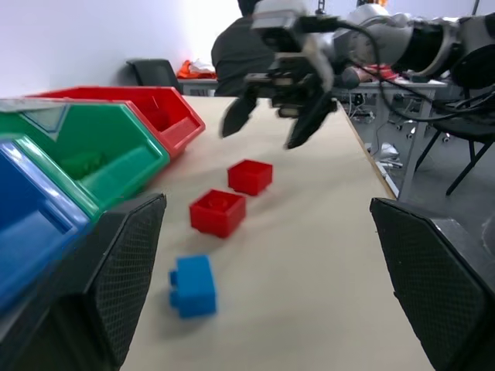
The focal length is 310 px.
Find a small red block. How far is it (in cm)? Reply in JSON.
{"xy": [219, 212], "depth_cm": 22.7}
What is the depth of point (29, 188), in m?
0.174
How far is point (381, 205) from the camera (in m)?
0.096
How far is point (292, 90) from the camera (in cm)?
32.2
